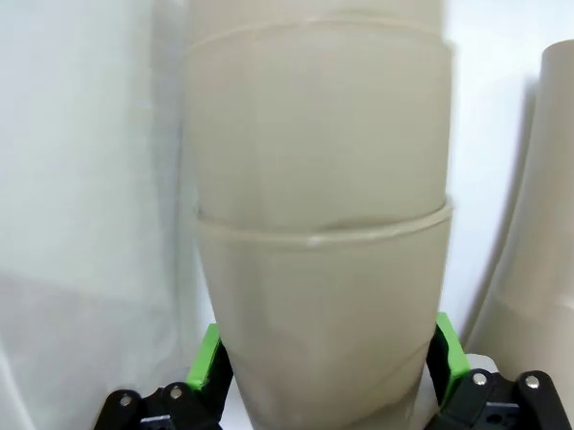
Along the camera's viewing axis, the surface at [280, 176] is 8.1 centimetres out.
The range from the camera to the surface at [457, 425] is 7.0 centimetres.
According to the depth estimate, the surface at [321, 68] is 6.9 centimetres from the camera.
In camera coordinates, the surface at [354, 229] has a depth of 8.2 centimetres.
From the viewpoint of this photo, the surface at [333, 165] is 7.8 centimetres away.
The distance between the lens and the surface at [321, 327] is 9.2 centimetres.
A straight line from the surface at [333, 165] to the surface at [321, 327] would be 4.4 centimetres long.
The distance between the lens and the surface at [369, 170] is 7.9 centimetres.
